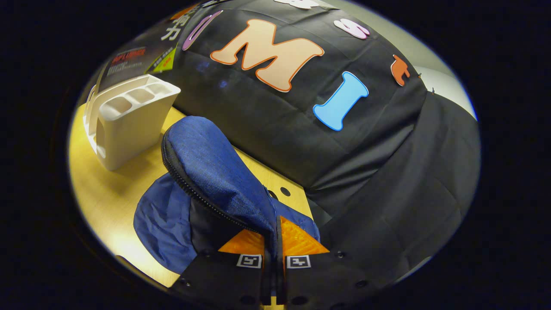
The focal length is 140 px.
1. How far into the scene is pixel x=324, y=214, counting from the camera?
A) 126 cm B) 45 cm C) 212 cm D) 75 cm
D
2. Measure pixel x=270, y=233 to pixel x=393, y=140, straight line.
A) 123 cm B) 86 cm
B
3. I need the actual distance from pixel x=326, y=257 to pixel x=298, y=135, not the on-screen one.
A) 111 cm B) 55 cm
B
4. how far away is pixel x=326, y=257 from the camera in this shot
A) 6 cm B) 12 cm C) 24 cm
A
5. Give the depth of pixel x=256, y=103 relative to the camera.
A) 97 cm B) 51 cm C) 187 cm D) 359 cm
B
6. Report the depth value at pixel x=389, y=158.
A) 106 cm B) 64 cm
B
